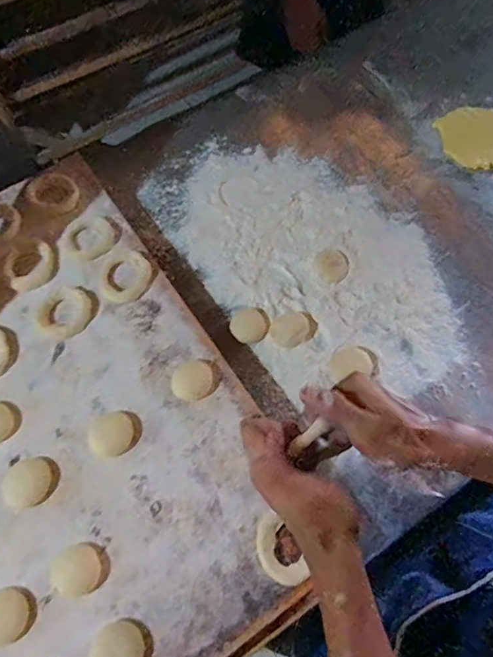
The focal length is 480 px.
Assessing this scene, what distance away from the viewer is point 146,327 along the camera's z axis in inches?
21.85

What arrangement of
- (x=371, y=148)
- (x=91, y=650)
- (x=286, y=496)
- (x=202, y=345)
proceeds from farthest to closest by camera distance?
1. (x=371, y=148)
2. (x=202, y=345)
3. (x=91, y=650)
4. (x=286, y=496)

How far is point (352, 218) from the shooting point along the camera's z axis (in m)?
0.650

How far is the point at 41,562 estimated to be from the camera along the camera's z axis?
1.511 ft

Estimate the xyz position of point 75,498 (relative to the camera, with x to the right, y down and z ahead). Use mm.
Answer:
(-170, 170, 482)

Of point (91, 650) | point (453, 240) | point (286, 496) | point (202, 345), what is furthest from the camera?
point (453, 240)

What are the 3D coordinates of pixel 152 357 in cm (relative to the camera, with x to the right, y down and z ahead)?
(-10.6, 3.3, 54.2)

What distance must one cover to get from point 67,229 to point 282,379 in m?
0.327

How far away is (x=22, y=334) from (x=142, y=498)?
0.234 m

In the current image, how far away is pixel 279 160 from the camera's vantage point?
70.3 cm

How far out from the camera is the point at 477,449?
36.8cm

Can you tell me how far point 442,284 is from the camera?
60.8cm

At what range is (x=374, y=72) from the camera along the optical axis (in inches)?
29.35

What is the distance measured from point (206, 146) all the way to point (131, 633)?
0.616 m

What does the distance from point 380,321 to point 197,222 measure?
0.909 feet

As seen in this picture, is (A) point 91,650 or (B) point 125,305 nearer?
(A) point 91,650

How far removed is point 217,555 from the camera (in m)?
0.460

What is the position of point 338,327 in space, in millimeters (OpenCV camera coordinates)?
(112, -2, 590)

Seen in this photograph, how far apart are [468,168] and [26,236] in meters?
0.600

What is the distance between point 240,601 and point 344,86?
712mm

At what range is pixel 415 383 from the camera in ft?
1.848

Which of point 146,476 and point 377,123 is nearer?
point 146,476
